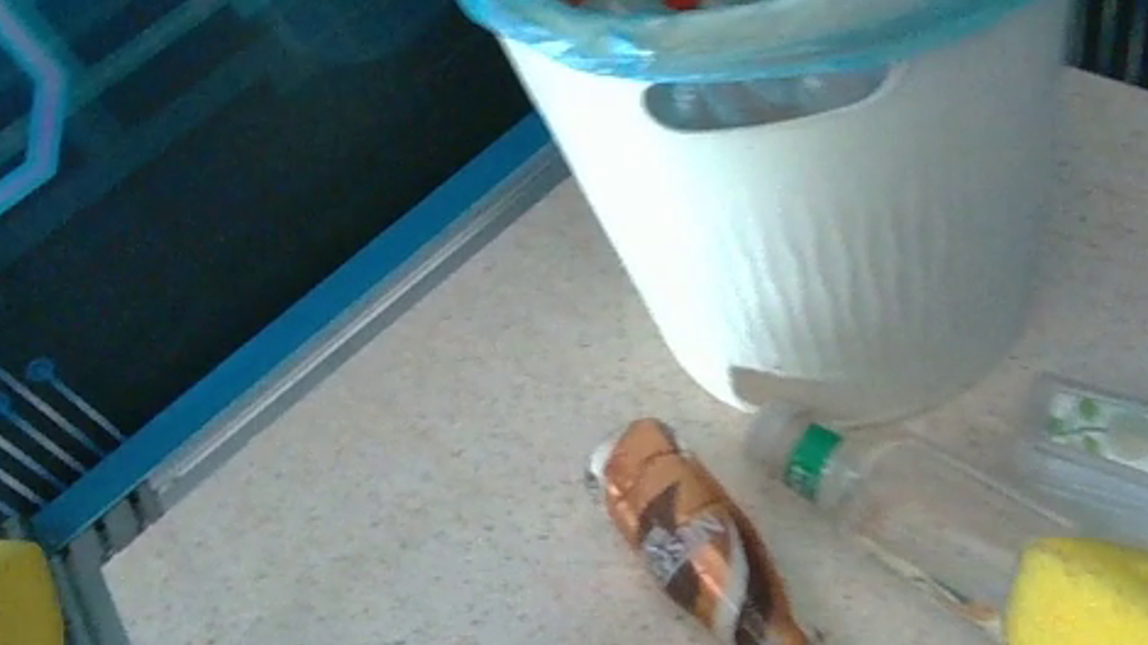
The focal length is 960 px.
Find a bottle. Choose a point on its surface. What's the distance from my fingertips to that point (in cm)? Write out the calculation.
Where the fingertips would meet: at (528, 589), depth ≈ 9.3 cm
Bottle: at (702, 553), depth ≈ 44.9 cm
Forward = object depth - fingertip depth = 44.9 - 9.3 = 35.6 cm
Right of the fingertips ≈ 8.7 cm
Down from the fingertips ≈ 11.5 cm
Total distance = √(forward² + right² + down²) = √(35.6² + 8.7² + 11.5²) = 38.4 cm
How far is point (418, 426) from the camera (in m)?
0.630
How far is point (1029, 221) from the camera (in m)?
0.454
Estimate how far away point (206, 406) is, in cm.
73.6
